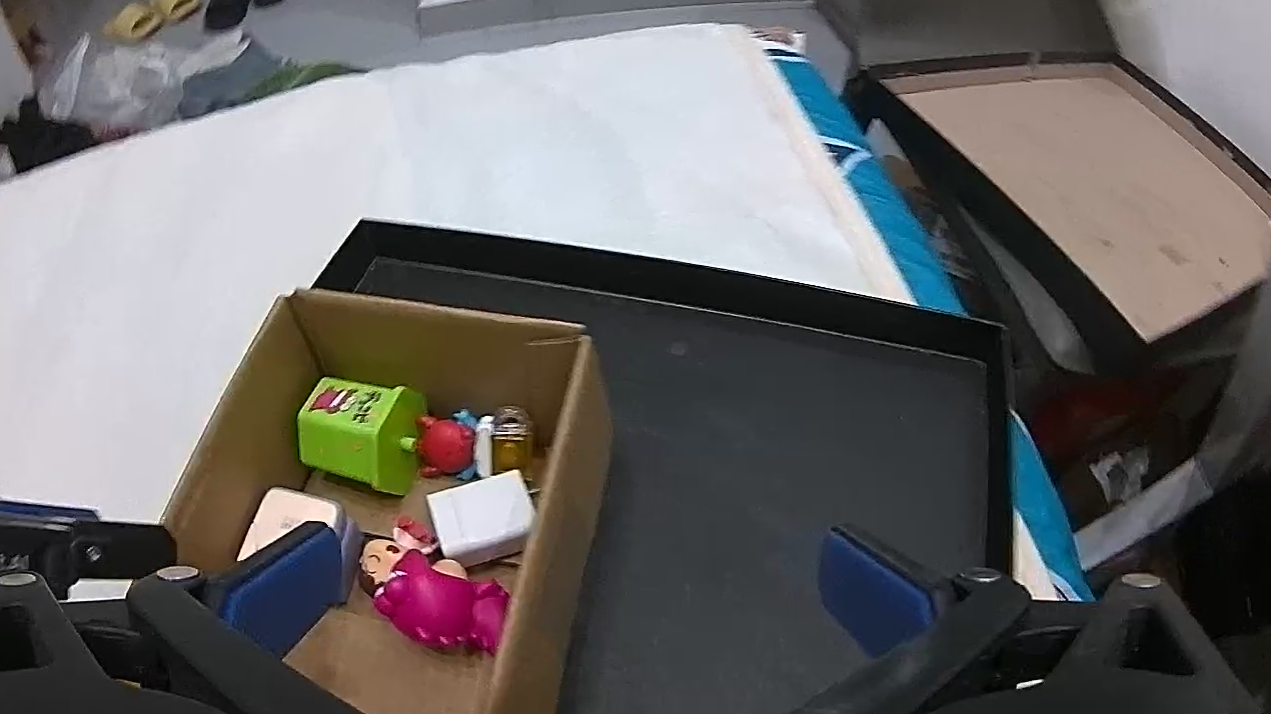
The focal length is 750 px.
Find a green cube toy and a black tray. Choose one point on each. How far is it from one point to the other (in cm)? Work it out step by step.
Green cube toy: pixel (358, 431), depth: about 34.1 cm
Black tray: pixel (704, 625), depth: about 34.0 cm
Difference across the image: about 19.0 cm
Depth difference = 34.1 - 34.0 = 0.1 cm
Straight-line distance = sqrt(difference across the image^2 + depth difference^2) = sqrt(19.0^2 + 0.1^2) = 19.0 cm
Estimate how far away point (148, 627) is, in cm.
7.2
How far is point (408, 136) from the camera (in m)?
0.58
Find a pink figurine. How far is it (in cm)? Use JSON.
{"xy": [447, 612], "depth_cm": 29.5}
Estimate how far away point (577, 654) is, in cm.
33.4
